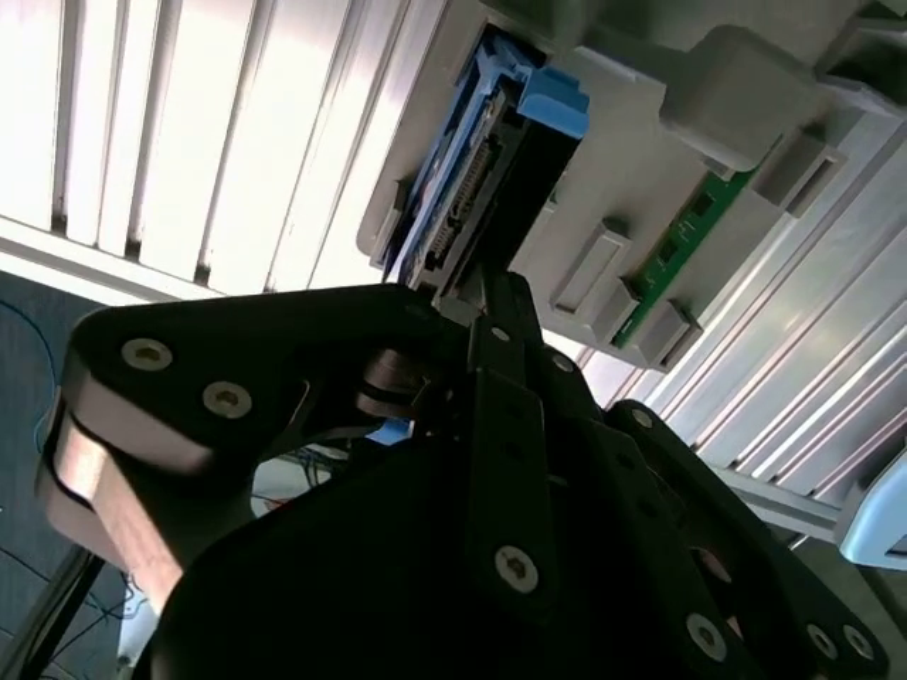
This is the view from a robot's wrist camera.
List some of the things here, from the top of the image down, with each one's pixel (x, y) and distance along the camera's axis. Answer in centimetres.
blue and black connector: [515, 122], 14.1 cm
green memory module: [714, 196], 28.2 cm
light blue plastic object: [870, 526], 39.8 cm

